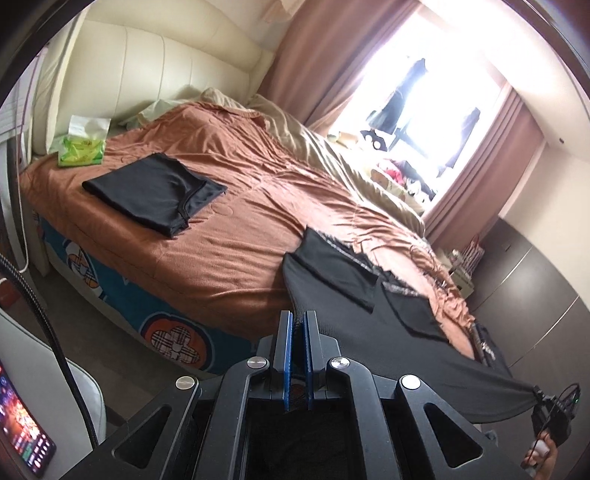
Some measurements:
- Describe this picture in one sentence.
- A black gripper points toward a bed with a rust-brown cover and dark clothes laid on it, in a room with a bright window and pinkish-brown curtains.
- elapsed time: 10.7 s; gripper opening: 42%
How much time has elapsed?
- The elapsed time is 10.7 s.
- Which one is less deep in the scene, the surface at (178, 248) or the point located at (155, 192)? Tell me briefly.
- The surface at (178, 248) sits closer.
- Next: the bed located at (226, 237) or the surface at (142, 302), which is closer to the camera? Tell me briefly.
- The surface at (142, 302) is nearer.
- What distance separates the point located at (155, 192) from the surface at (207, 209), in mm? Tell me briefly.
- Estimated: 135 millimeters.
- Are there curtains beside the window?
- Yes, there are.
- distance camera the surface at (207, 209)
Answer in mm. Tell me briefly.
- Around 520 millimeters.
